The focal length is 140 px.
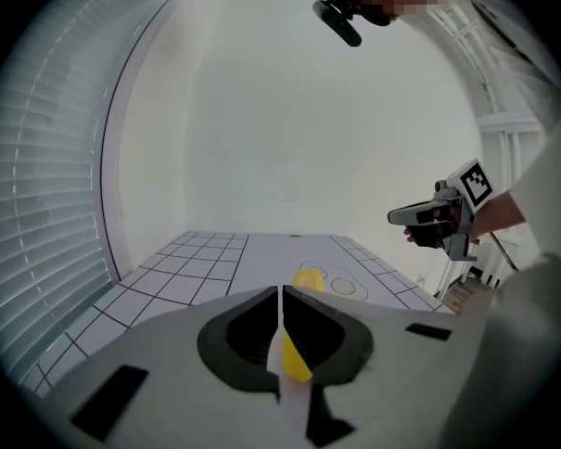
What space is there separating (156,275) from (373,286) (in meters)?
0.429

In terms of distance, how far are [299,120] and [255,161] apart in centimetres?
21.9

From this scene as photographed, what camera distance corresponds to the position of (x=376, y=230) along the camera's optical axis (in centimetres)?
54.7

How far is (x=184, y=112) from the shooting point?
337 millimetres

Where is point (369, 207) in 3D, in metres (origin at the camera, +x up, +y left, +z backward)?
(0.069, -0.366, -0.519)

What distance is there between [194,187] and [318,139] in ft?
1.535

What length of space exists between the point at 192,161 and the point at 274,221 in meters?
0.355

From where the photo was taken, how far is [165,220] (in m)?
0.329

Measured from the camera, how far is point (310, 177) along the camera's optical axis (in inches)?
18.45

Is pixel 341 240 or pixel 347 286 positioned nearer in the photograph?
pixel 347 286

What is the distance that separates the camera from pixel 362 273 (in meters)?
0.284

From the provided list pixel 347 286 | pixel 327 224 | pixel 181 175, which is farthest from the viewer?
pixel 327 224

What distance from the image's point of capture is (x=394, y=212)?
0.672 ft

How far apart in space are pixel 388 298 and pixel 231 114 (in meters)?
0.654

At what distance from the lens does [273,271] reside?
0.934ft

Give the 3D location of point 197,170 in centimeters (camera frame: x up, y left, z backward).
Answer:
(18.5, 28.2, -41.8)

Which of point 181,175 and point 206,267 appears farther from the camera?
point 181,175

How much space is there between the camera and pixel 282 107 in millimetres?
401

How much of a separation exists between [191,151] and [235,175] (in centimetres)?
18.5

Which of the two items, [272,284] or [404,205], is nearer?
[272,284]

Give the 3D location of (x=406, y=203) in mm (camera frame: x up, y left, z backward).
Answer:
(98, -611, -542)

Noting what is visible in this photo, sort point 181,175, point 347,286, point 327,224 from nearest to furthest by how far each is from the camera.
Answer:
point 347,286
point 181,175
point 327,224

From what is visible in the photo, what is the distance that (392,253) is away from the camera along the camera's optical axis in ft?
1.942
